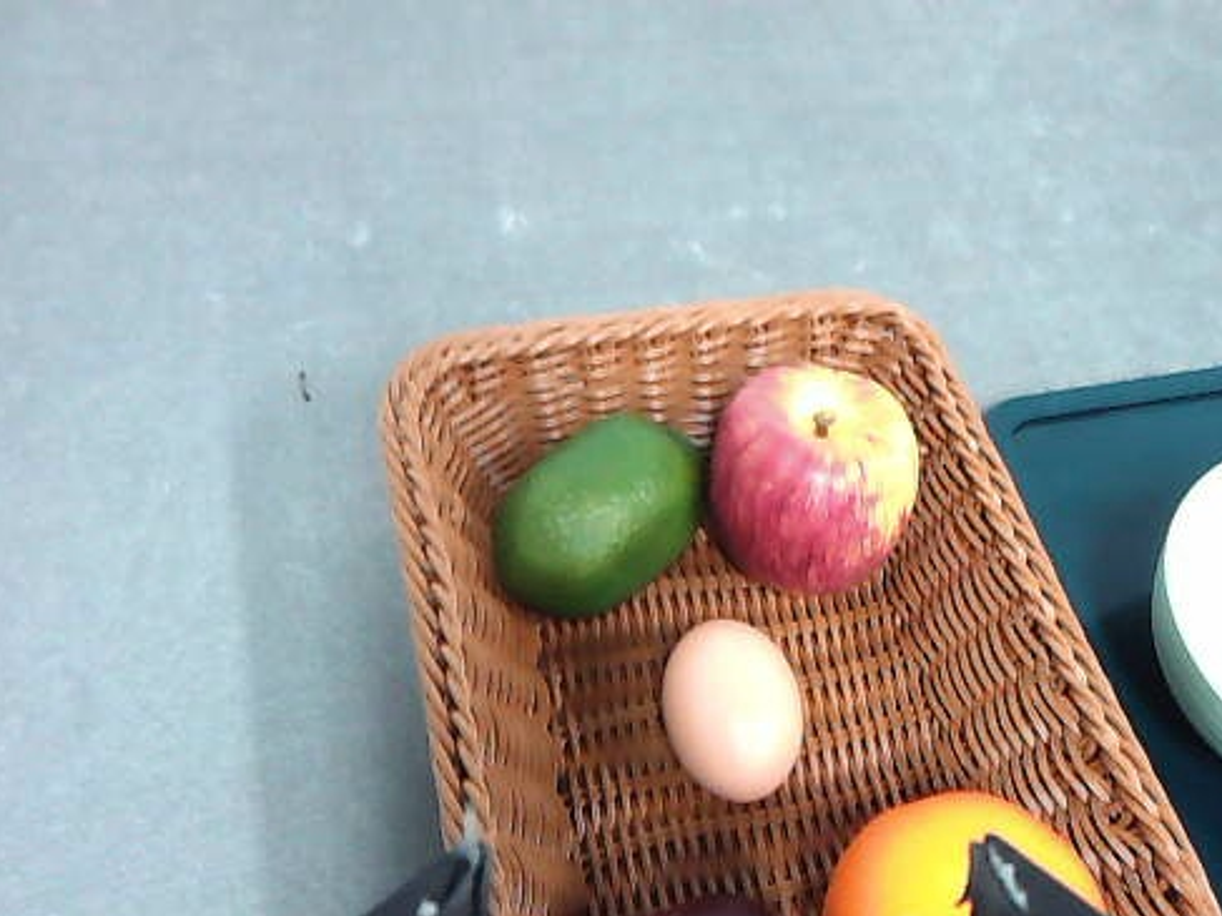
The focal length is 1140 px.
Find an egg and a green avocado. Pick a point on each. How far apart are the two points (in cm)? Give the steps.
Egg: pixel (733, 701), depth ≈ 34.7 cm
Green avocado: pixel (603, 513), depth ≈ 36.1 cm
Offset in the image plane ≈ 7.2 cm
Depth offset = 36.1 - 34.7 = 1.4 cm
Straight-line distance = sqrt(offset in the image plane^2 + depth offset^2) = sqrt(7.2^2 + 1.4^2) = 7.3 cm
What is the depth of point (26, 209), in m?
0.488
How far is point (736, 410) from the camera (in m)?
0.373
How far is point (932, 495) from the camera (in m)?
0.408
